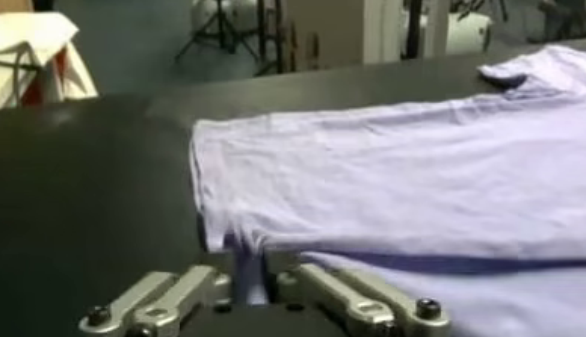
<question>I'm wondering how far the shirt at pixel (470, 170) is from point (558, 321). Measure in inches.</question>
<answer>6.3 in</answer>
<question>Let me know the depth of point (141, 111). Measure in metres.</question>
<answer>0.511 m</answer>
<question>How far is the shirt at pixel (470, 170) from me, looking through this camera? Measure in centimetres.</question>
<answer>39.8 cm</answer>
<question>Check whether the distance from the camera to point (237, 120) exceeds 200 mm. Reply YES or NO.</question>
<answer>YES</answer>
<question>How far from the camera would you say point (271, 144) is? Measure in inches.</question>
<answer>17.1 in</answer>
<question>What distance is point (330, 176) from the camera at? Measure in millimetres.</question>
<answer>390 mm</answer>
